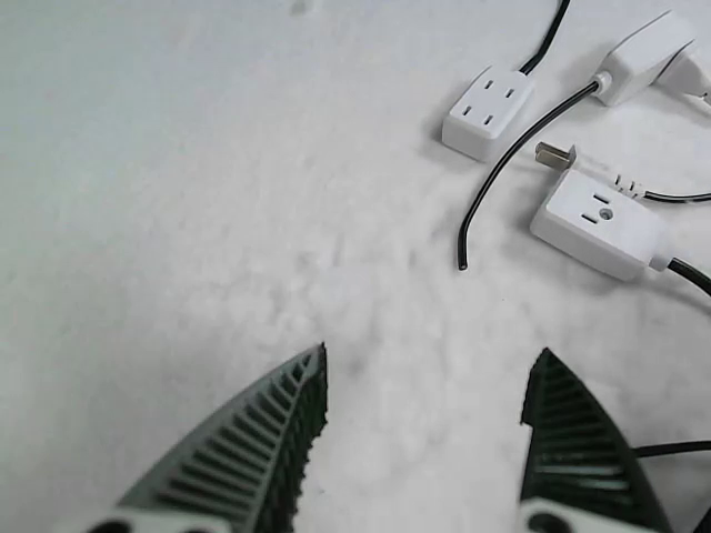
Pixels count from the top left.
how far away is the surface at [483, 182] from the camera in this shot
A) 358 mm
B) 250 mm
B) 250 mm
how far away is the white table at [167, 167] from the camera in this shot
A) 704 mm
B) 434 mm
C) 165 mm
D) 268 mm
D) 268 mm
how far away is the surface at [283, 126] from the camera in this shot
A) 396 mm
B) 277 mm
B) 277 mm
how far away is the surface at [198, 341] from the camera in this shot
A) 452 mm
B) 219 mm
B) 219 mm
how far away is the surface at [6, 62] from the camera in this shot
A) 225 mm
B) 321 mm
B) 321 mm
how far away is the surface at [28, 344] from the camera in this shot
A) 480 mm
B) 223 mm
B) 223 mm
